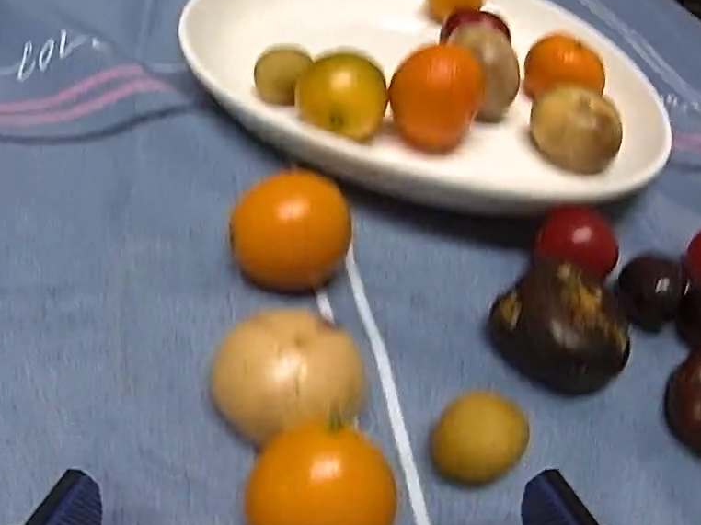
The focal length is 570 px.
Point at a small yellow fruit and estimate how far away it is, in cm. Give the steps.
Location: (480, 438)
Edge pixels: (447, 478), (508, 401)
Span in pixels = √((508 - 447)² + (478 - 401)²) = 98 px
Physical span ≈ 2.6 cm
Depth = focal length × physical span / span in pixels = 570 × 2.6 / 98 = 15.1 cm
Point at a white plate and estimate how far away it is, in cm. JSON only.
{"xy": [321, 2], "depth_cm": 30.9}
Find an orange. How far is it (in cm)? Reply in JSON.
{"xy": [321, 487], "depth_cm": 11.4}
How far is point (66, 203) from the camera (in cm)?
20.2
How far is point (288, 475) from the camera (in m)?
0.116
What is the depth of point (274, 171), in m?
0.213
